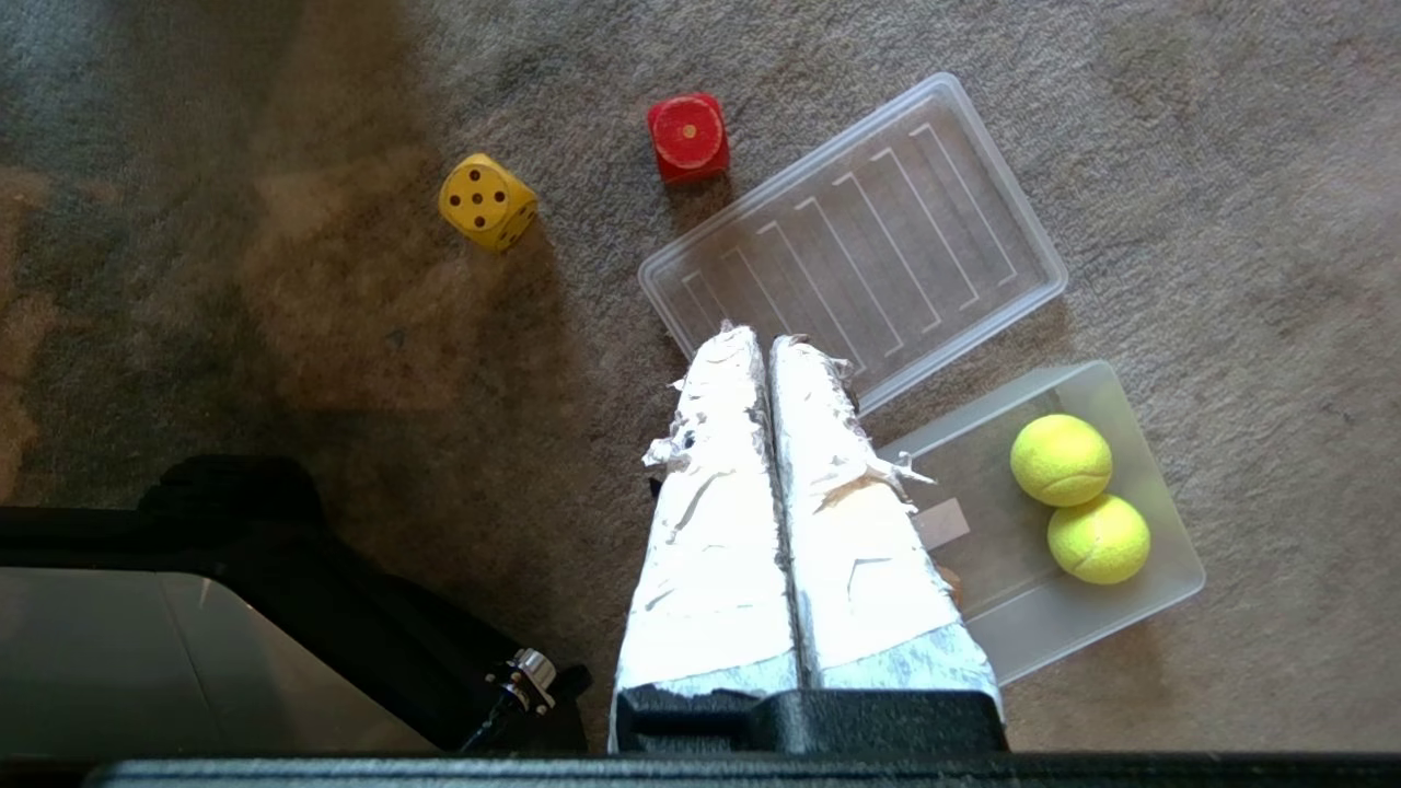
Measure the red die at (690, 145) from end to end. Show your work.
Physical span: about 5.4 cm
Edges: (680, 97), (698, 178)
Span in pixels = sqrt((698 - 680)^2 + (178 - 97)^2) = 83 px
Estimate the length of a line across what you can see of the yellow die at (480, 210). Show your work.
Physical span: about 5.1 cm
Edges: (463, 232), (510, 173)
Span in pixels = sqrt((510 - 463)^2 + (232 - 173)^2) = 75 px
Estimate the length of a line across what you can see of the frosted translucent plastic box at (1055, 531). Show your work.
Physical span: about 18.4 cm
Edges: (988, 395), (1106, 635)
Span in pixels = sqrt((1106 - 988)^2 + (635 - 395)^2) = 267 px
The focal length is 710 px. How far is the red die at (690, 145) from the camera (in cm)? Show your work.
Distance = focal length * physical span / span in pixels = 710 * 5.4 / 83 = 46.2 cm
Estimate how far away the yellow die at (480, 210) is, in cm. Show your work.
Distance = focal length * physical span / span in pixels = 710 * 5.1 / 75 = 48.3 cm
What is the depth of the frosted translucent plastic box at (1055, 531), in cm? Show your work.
Distance = focal length * physical span / span in pixels = 710 * 18.4 / 267 = 48.9 cm
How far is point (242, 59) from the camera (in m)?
0.516
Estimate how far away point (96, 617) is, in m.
0.313
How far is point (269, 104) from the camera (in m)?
0.520
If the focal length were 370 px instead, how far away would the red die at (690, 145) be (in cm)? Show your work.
Distance = focal length * physical span / span in pixels = 370 * 5.4 / 83 = 24.1 cm
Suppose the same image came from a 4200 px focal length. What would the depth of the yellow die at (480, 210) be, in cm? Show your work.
Distance = focal length * physical span / span in pixels = 4200 * 5.1 / 75 = 285.6 cm
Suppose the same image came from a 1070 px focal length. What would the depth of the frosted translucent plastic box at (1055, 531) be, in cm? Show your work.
Distance = focal length * physical span / span in pixels = 1070 * 18.4 / 267 = 73.7 cm
